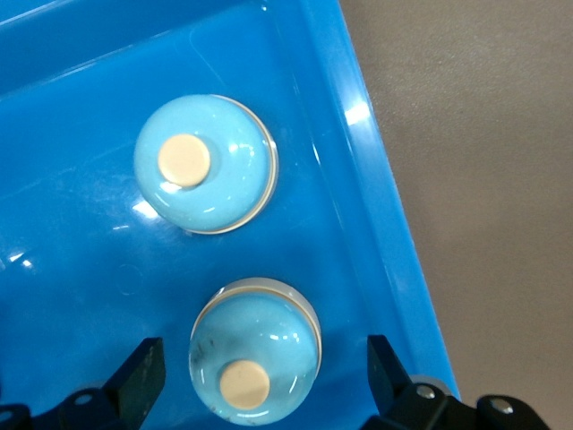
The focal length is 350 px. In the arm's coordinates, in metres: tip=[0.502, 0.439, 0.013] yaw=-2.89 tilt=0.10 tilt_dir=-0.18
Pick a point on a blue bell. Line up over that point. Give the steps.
Blue bell: at (254, 350)
Where the gripper would land: (265, 342)
Error right in the image ≈ 0.000 m
Error up in the image ≈ 0.009 m, after correcting for the viewing angle (in raw pixels, the point is below the landing spot)
Image right, in the arm's axes = (cos(yaw), sin(yaw)) = (cos(-2.89), sin(-2.89)) = (-0.969, -0.249)
Image up, in the arm's axes = (-sin(yaw), cos(yaw)) = (0.249, -0.969)
Move = error right × image right + error up × image up = 0.000 × (-0.969, -0.249) + 0.009 × (0.249, -0.969) = (0.002, -0.009) m
Goal = tip + move = (0.502, 0.439) + (0.002, -0.009) = (0.504, 0.430) m
Distance to move = √(0.002² + (-0.009)²) = 0.009 m
Lined up to begin with (within 0.02 m)? 0.009 < 0.02, so yes
